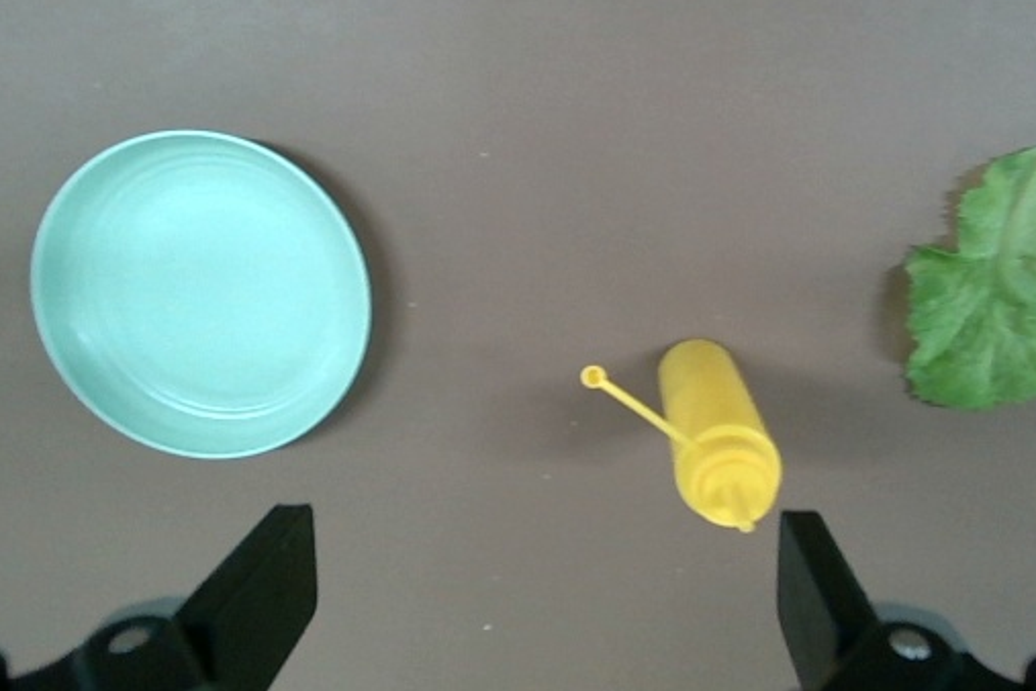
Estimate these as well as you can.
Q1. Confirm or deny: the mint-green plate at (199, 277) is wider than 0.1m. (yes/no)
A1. Yes

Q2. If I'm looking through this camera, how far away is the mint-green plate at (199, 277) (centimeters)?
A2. Its depth is about 48.0cm.

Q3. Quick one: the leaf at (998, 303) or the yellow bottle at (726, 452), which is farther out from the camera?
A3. Farther: the leaf

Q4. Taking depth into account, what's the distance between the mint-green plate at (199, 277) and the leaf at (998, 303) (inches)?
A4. 19.1in or so.

